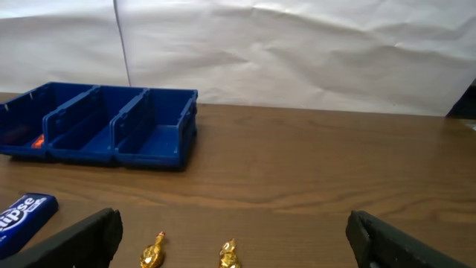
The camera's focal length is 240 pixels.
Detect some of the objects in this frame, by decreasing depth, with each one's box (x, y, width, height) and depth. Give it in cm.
small orange object: [32, 134, 12, 14], 39.2 cm
blue plastic bin: [0, 83, 198, 84], 38.6 cm
blue mint pack: [0, 193, 58, 66], 25.7 cm

